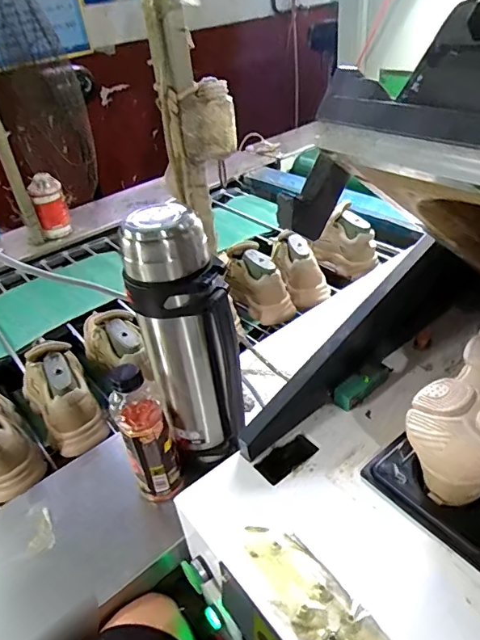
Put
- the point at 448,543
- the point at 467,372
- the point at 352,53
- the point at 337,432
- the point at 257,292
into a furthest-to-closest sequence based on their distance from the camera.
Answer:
the point at 352,53 → the point at 257,292 → the point at 337,432 → the point at 467,372 → the point at 448,543

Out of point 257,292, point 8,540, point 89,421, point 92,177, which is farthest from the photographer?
point 92,177

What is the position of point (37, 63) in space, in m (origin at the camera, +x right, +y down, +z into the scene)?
(-0.655, -0.830, 1.501)

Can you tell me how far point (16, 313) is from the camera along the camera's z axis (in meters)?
1.14

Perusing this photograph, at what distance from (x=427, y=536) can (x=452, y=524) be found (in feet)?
0.09

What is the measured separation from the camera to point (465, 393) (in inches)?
19.39

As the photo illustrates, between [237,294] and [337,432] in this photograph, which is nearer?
[337,432]

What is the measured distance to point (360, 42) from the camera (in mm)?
1996

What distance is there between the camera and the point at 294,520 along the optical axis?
1.621 ft

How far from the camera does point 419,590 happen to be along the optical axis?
43.2 centimetres

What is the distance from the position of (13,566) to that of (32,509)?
3.01 inches

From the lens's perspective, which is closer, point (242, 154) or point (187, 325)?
point (187, 325)

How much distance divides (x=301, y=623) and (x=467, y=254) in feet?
1.38

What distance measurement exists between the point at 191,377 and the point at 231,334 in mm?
92

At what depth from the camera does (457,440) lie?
44.4cm

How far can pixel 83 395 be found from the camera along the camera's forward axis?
30.75 inches

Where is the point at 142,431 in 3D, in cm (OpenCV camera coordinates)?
(-12.9, 14.8, 61.9)

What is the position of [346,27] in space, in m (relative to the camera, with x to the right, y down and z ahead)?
(0.453, -1.248, 1.970)

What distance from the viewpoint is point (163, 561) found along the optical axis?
622mm

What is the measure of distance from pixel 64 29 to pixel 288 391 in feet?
7.39

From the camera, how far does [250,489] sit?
0.53 m

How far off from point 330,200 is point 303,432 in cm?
30.8

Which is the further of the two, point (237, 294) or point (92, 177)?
point (92, 177)
